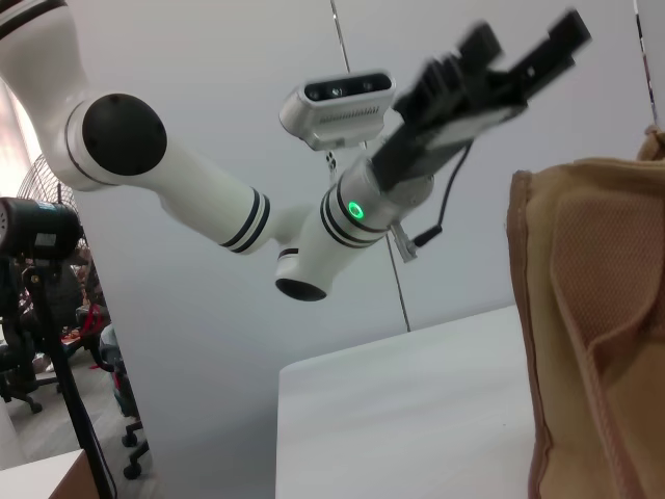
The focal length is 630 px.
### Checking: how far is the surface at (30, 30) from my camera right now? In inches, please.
17.4

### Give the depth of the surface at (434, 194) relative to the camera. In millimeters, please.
876

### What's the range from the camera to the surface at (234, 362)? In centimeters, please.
88.1

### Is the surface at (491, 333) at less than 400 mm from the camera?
no

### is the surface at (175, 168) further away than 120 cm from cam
no

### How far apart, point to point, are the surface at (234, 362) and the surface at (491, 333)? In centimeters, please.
35.4

